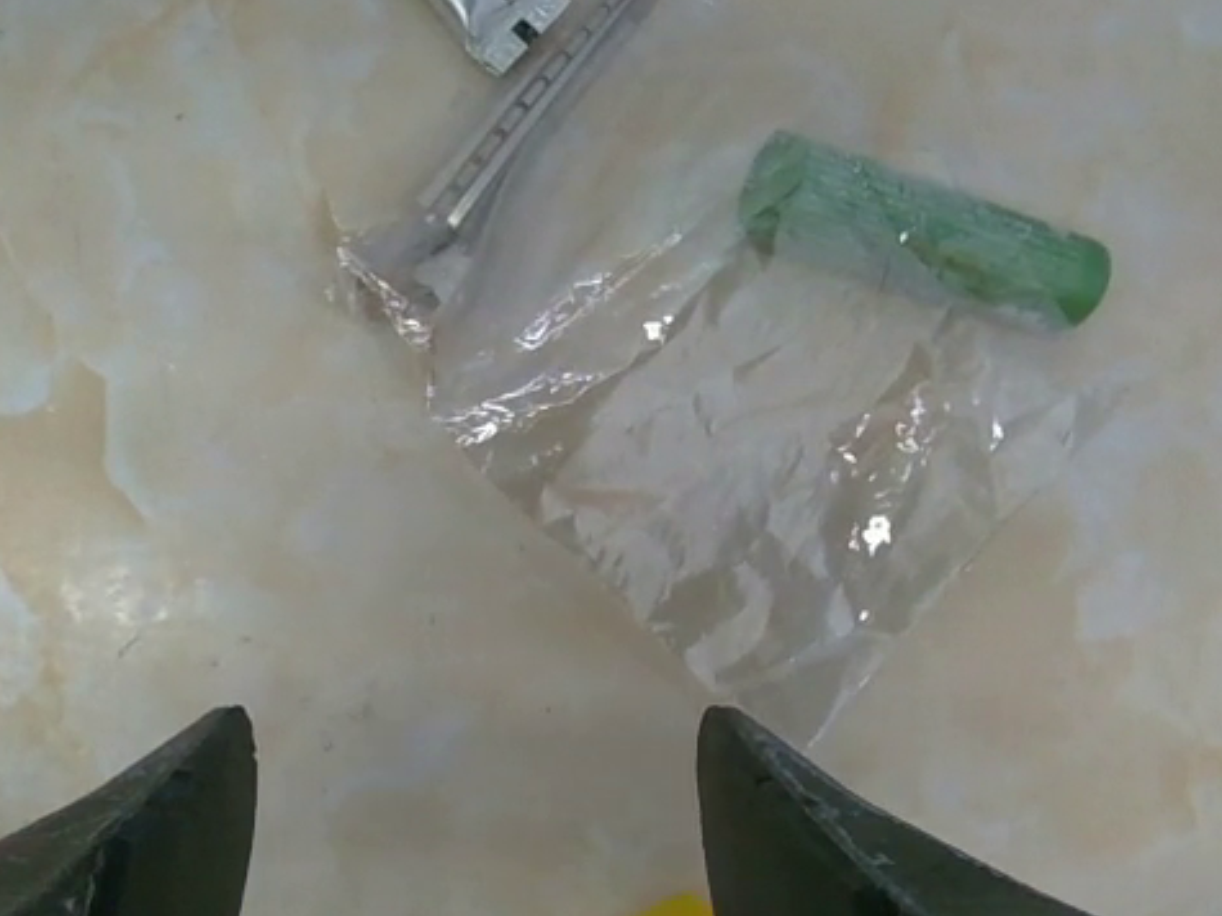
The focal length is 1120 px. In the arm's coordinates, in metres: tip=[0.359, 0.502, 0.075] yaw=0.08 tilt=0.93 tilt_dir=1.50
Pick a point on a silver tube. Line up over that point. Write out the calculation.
Silver tube: pixel (495, 6)
Where the gripper would land: (427, 705)
Offset right in the image ≈ 0.010 m
Offset up in the image ≈ 0.124 m
Image right, in the arm's axes = (cos(yaw), sin(yaw)) = (cos(0.08), sin(0.08)) = (0.997, 0.080)
Image up, in the arm's axes = (-sin(yaw), cos(yaw)) = (-0.080, 0.997)
Move = offset right × image right + offset up × image up = 0.010 × (0.997, 0.080) + 0.124 × (-0.080, 0.997) = (0.000, 0.124) m
Target = tip + move = (0.359, 0.502) + (0.000, 0.124) = (0.359, 0.626) m
Length of the move = √(0.000² + 0.124²) = 0.124 m
Lined up to begin with (within 0.02 m)? 0.124 ≥ 0.02, so no
